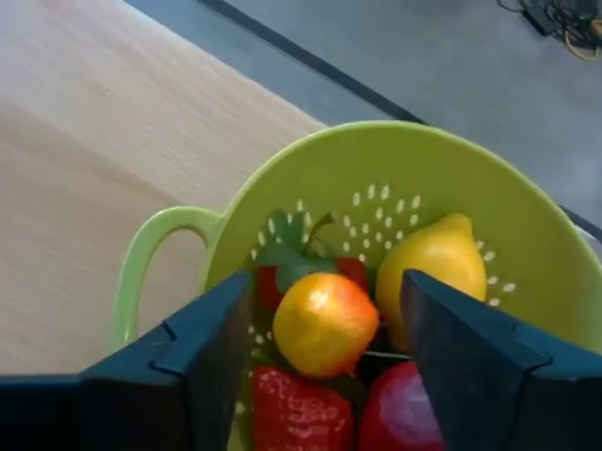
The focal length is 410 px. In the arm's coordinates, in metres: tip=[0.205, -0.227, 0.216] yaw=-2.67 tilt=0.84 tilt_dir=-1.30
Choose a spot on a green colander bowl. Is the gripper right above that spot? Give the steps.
Green colander bowl: pixel (549, 251)
Going straight down, the gripper lands at: (309, 318)
Error right in the image ≈ 0.102 m
Error up in the image ≈ 0.032 m
Image right, in the arm's axes = (cos(yaw), sin(yaw)) = (cos(-2.67), sin(-2.67)) = (-0.891, -0.454)
Image up, in the arm's axes = (-sin(yaw), cos(yaw)) = (0.454, -0.891)
Move = error right × image right + error up × image up = 0.102 × (-0.891, -0.454) + 0.032 × (0.454, -0.891) = (-0.076, -0.075) m
New position = tip + move = (0.205, -0.227) + (-0.076, -0.075) = (0.129, -0.302) m
Length of the move = √((-0.076)² + (-0.075)²) = 0.107 m
Lined up (within 0.02 m)? 0.107 ≥ 0.02, so no
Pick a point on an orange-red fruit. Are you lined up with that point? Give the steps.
Orange-red fruit: pixel (325, 322)
Going straight down, the gripper lands at: (309, 318)
Error right in the image ≈ 0.005 m
Error up in the image ≈ -0.001 m
Image right, in the arm's axes = (cos(yaw), sin(yaw)) = (cos(-2.67), sin(-2.67)) = (-0.891, -0.454)
Image up, in the arm's axes = (-sin(yaw), cos(yaw)) = (0.454, -0.891)
Move = error right × image right + error up × image up = 0.005 × (-0.891, -0.454) + (-0.001) × (0.454, -0.891) = (-0.005, -0.001) m
New position = tip + move = (0.205, -0.227) + (-0.005, -0.001) = (0.200, -0.228) m
Length of the move = √((-0.005)² + (-0.001)²) = 0.005 m
Lined up (within 0.02 m)? 0.005 < 0.02, so yes
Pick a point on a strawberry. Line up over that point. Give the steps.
Strawberry: pixel (292, 414)
Going straight down, the gripper lands at: (309, 318)
Error right in the image ≈ -0.003 m
Error up in the image ≈ -0.029 m
Image right, in the arm's axes = (cos(yaw), sin(yaw)) = (cos(-2.67), sin(-2.67)) = (-0.891, -0.454)
Image up, in the arm's axes = (-sin(yaw), cos(yaw)) = (0.454, -0.891)
Move = error right × image right + error up × image up = -0.003 × (-0.891, -0.454) + (-0.029) × (0.454, -0.891) = (-0.010, 0.027) m
New position = tip + move = (0.205, -0.227) + (-0.010, 0.027) = (0.195, -0.200) m
Length of the move = √((-0.010)² + 0.027²) = 0.029 m
Lined up already (within 0.02 m)? 0.029 ≥ 0.02, so no
